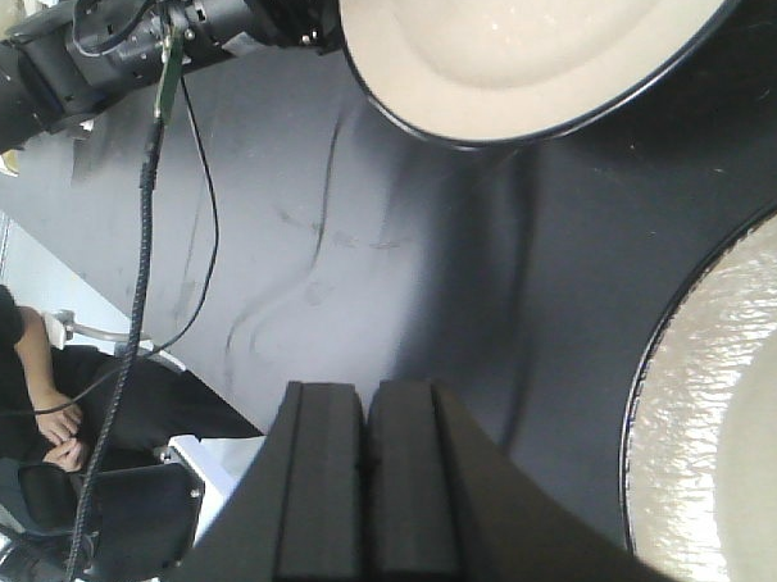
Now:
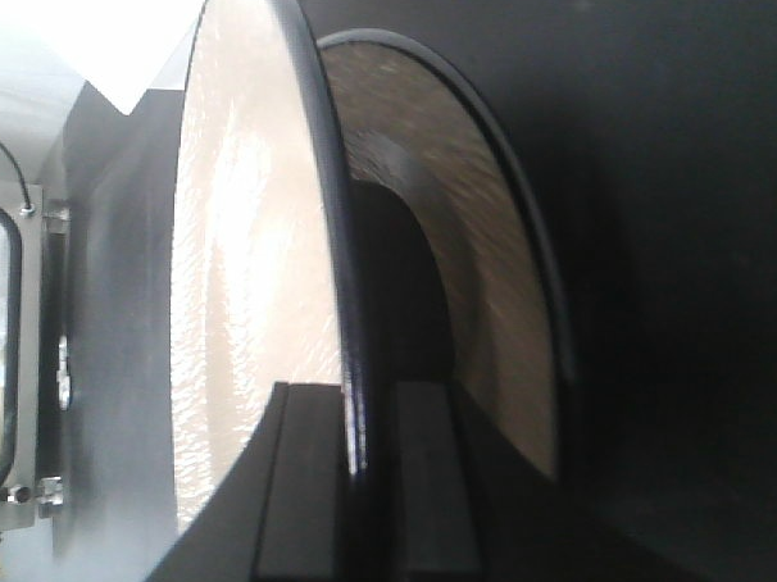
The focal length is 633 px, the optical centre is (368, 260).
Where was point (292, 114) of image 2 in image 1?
out of view
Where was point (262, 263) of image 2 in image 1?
out of view
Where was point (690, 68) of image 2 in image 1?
out of view
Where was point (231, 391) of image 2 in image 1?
out of view
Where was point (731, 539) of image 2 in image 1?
[743, 60]
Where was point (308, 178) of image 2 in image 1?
out of view
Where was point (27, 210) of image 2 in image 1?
out of view
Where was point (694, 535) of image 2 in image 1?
[718, 61]
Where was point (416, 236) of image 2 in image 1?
out of view
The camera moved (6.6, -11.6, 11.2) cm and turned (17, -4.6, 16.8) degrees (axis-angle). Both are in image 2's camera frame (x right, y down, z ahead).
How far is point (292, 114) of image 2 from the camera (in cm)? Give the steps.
In image 1: out of view, so can't triangulate
Depth by eye ≈ 17.2 cm
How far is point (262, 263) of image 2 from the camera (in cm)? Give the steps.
In image 1: out of view, so can't triangulate
Depth by eye ≈ 22.9 cm
